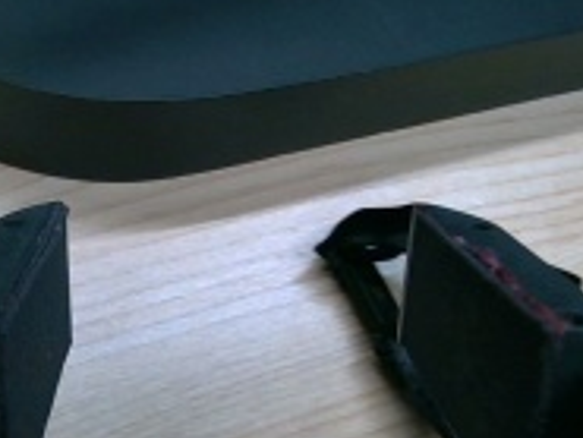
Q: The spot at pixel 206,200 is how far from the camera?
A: The camera is 16.9 cm from the spot at pixel 206,200.
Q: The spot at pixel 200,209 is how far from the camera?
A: The camera is 16.7 cm from the spot at pixel 200,209.
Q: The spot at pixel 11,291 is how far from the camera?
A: The camera is 7.2 cm from the spot at pixel 11,291.
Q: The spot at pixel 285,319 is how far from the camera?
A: The camera is 15.7 cm from the spot at pixel 285,319.
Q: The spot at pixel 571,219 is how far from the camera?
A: The camera is 19.8 cm from the spot at pixel 571,219.
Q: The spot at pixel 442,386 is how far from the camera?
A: The camera is 9.6 cm from the spot at pixel 442,386.
